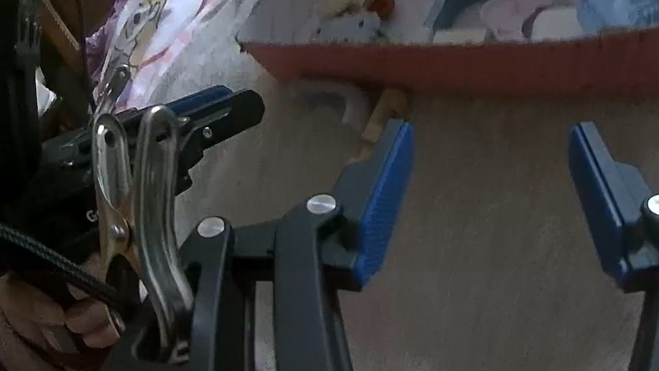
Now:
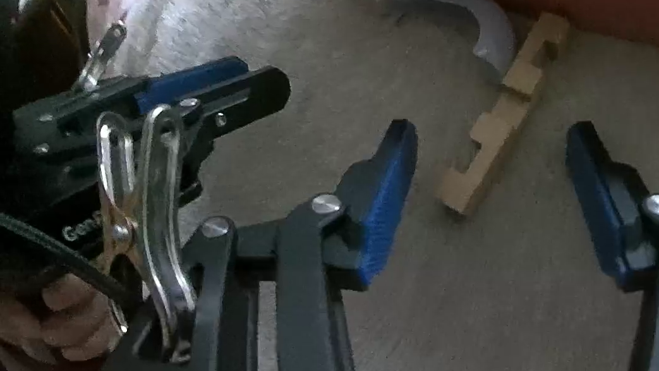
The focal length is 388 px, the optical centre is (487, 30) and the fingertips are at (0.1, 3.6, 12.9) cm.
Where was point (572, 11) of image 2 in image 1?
[407, 84]
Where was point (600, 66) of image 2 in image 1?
[427, 120]
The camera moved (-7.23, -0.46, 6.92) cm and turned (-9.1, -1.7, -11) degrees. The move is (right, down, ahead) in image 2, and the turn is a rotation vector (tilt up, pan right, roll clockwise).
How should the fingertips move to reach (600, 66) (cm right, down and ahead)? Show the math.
Same point in image 1: (427, 120)
Lens distortion: small
Corrected for the turn = (427, 120) rotated by (9.1, 1.7, 11) degrees = (430, 45)
Shift in x = 430 − 600 = -170 px
Pixels from centre = 430 − 487 = -57 px
Depth = (focal length × move right − pixels from centre × move ahead) / shift = (388 × (-7.23) − (-57) × 6.92) / (-170) = (-2805.24 − (-394.44)) / (-170) = -2410.8 / (-170) = 14.2 cm
Right of the camera ≈ 4.3 cm
Down from the camera ≈ 1.4 cm
From the fingertips = (right, down, depth) − fingertips = (4.3, 1.4, 14.2) − (0.1, 3.6, 12.9) = (4.2, -2.2, 1.3) cm
If I closed now, would that point be between the fingertips? no
